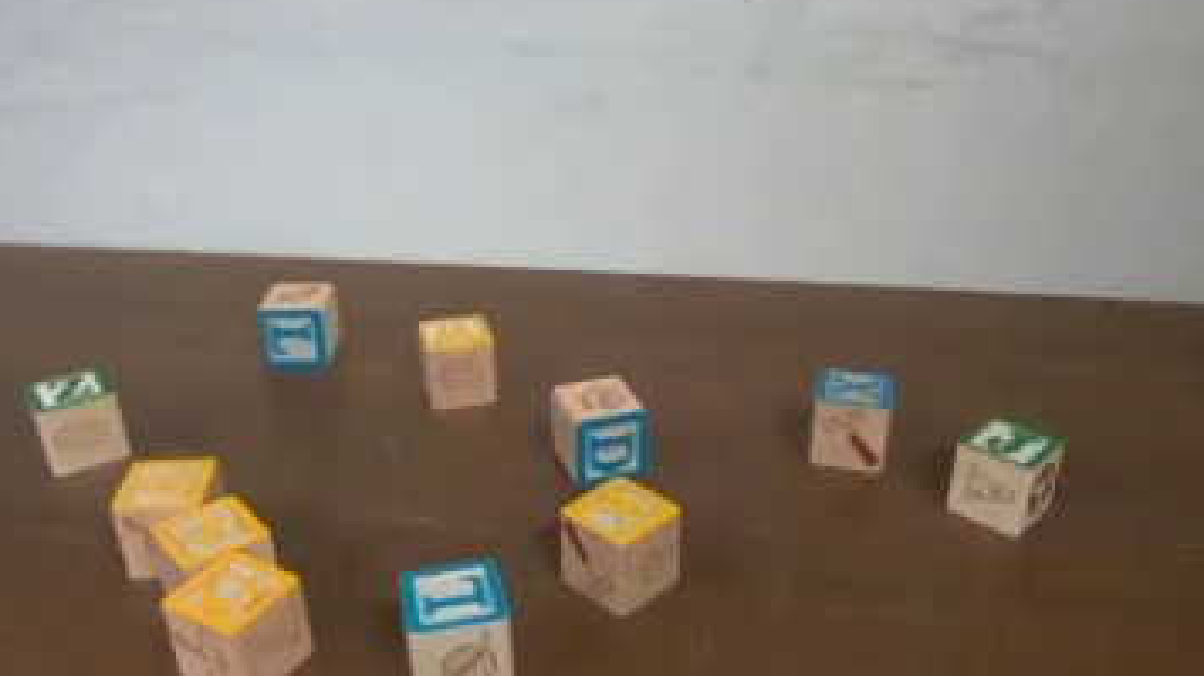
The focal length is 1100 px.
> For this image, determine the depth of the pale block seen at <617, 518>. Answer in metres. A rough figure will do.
0.37
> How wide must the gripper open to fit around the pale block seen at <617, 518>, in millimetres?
39
